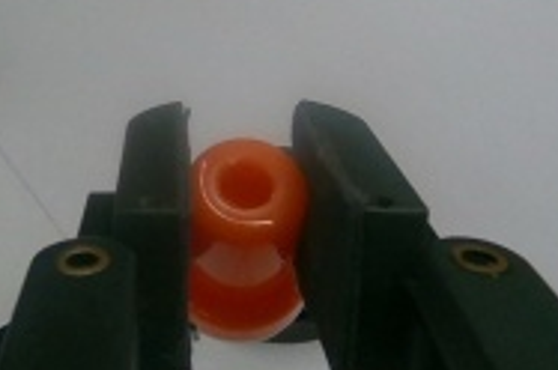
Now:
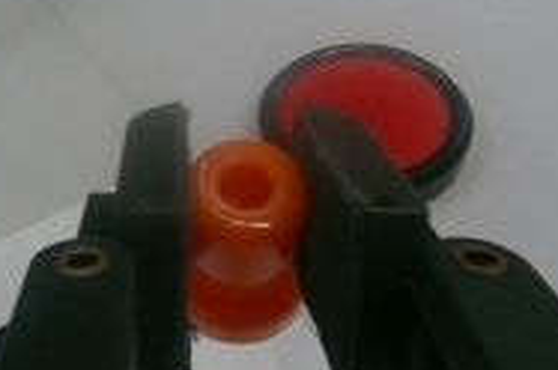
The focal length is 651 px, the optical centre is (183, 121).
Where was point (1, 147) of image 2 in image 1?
out of view
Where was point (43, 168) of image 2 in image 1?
out of view
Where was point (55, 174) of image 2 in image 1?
out of view
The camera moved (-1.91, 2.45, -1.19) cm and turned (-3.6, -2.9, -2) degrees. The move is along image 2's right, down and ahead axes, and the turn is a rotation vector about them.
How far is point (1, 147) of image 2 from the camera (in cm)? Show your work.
In image 1: out of view, so can't triangulate
Depth by eye ~ 24.6 cm
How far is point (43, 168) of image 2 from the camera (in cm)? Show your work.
In image 1: out of view, so can't triangulate
Depth by eye ~ 23.6 cm
